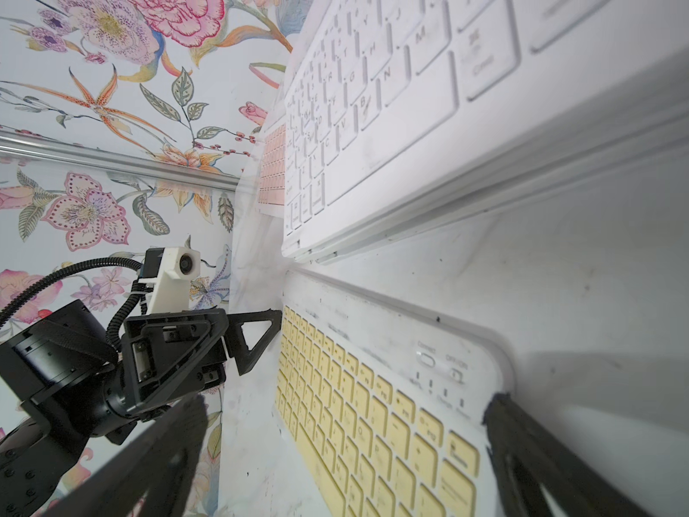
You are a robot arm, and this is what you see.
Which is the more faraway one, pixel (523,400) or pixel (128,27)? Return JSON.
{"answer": "pixel (128,27)"}

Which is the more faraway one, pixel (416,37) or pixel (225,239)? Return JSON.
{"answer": "pixel (225,239)"}

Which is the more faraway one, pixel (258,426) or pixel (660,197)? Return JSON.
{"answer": "pixel (258,426)"}

